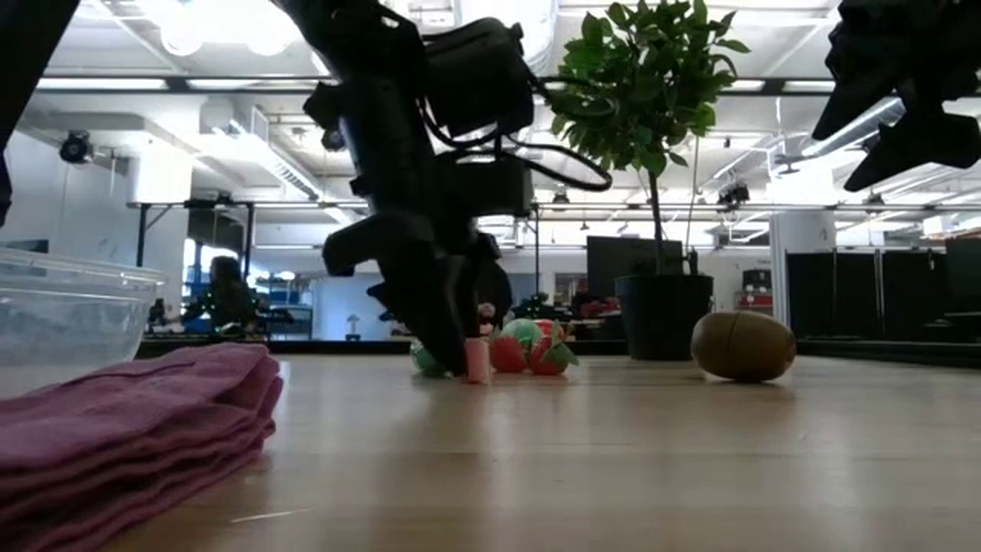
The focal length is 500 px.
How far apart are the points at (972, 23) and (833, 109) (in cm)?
10.3
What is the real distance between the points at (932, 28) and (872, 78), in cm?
4.1
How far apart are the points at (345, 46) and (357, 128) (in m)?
0.057
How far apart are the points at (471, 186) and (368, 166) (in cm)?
7.2
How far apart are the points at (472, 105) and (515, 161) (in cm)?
5.8
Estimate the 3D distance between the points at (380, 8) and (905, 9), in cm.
34.6
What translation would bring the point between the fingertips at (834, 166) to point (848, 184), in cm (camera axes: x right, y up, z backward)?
2.5, -1.2, -1.8
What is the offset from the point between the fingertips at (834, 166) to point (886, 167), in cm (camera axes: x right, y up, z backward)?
4.6, -0.1, -0.3
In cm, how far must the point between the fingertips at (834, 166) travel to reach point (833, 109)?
4.9
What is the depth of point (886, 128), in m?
0.439
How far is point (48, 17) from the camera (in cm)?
38.8
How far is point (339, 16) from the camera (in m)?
0.327
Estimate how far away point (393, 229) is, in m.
0.252
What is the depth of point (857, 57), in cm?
38.3
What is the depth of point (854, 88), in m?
0.381
